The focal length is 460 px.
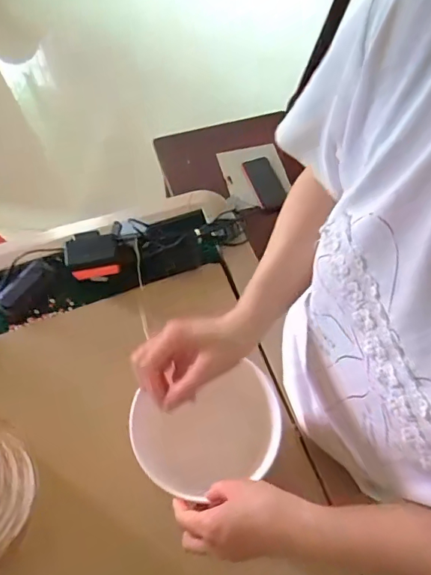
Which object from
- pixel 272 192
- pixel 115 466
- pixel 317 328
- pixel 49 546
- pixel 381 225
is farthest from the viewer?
pixel 272 192

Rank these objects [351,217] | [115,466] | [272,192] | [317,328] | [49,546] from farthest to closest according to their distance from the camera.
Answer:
[272,192] → [115,466] → [49,546] → [317,328] → [351,217]

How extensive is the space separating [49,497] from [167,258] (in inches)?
14.76

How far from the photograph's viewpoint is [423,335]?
1.025 feet

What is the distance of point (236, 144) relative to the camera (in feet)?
4.110

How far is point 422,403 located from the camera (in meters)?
0.322

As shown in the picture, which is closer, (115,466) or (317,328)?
(317,328)

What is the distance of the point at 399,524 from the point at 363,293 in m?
0.202

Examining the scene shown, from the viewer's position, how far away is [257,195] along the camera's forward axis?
1204mm

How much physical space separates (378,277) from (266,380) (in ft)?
0.755

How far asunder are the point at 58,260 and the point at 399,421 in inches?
22.43

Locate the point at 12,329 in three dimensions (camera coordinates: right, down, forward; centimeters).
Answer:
(-30.6, 6.4, 69.3)

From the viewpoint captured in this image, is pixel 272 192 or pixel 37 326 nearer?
pixel 37 326

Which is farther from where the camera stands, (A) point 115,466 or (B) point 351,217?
(A) point 115,466

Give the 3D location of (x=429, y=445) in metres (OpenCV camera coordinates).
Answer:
(0.151, 0.112, 0.325)

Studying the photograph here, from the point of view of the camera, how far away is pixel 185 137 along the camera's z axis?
1.238 m

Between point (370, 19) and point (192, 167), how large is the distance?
944 millimetres

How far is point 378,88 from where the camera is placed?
1.005 ft

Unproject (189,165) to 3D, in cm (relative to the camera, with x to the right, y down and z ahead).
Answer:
(-6.9, -32.3, 121.9)

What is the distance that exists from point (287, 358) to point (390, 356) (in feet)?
0.874

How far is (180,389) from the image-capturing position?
1.345 ft

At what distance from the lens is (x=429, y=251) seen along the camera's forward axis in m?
0.293

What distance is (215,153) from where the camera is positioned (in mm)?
1232
